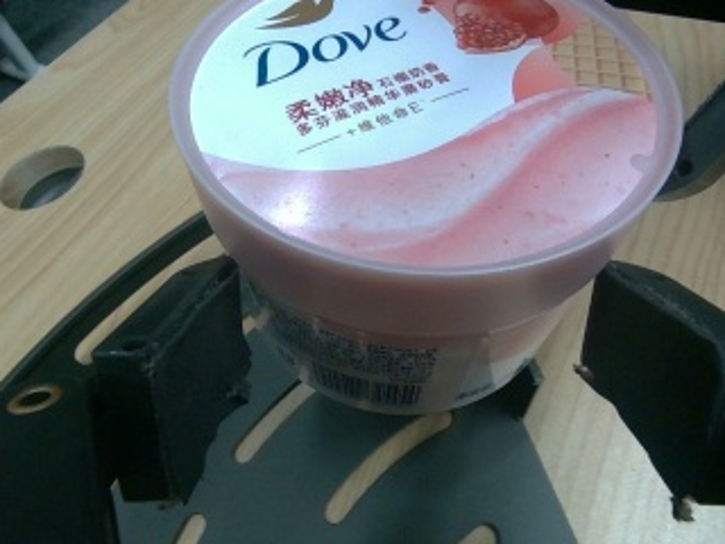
What's the z-distance of the dark grey slotted plate at (433, 486) from the camera? (in cm)
16.6 cm.
Is the spot at (542, 522) at a shallower depth than the spot at (216, 150)?
No.
distance camera the spot at (89, 166)
(in cm)
28.1 cm.
Which sits in front relative to the camera, the spot at (574, 511) or the spot at (540, 44)?
The spot at (540, 44).
distance the dark grey slotted plate at (433, 486) and the spot at (476, 71)
(in cm)
13.6 cm.
